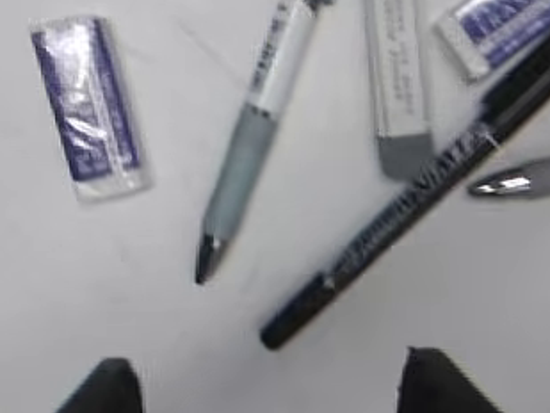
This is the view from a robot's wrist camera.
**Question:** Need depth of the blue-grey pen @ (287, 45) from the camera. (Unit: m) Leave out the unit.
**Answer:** 0.247

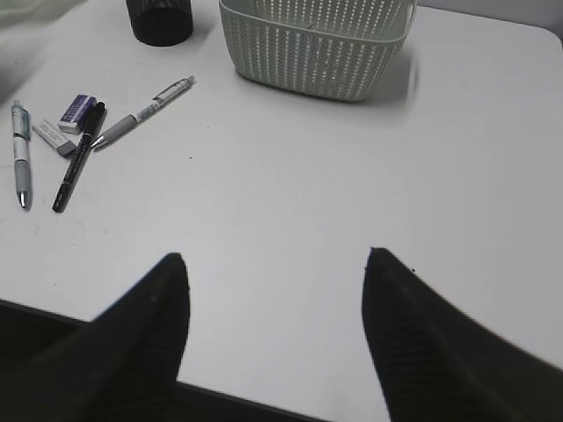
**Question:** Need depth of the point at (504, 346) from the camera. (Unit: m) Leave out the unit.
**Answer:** 0.076

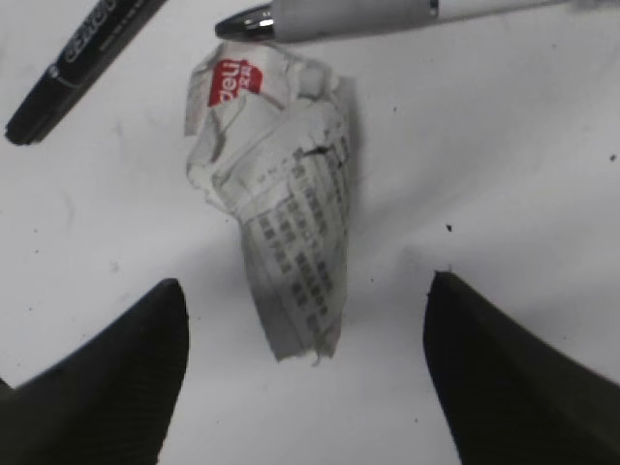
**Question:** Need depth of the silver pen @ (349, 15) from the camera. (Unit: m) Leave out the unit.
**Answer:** 0.117

